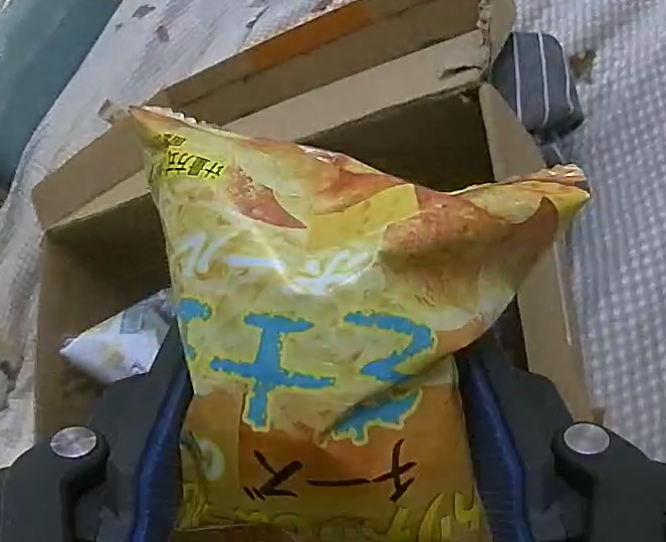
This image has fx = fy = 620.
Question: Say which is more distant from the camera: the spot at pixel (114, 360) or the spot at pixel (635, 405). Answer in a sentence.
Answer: Measured from the camera, the farther of the spot at pixel (114, 360) and the spot at pixel (635, 405) is the spot at pixel (114, 360).

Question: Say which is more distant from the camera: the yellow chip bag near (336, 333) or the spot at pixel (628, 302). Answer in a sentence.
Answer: Measured from the camera, the farther of the yellow chip bag near (336, 333) and the spot at pixel (628, 302) is the spot at pixel (628, 302).

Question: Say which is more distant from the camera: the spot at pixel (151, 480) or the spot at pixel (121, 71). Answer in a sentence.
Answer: Measured from the camera, the farther of the spot at pixel (151, 480) and the spot at pixel (121, 71) is the spot at pixel (121, 71).

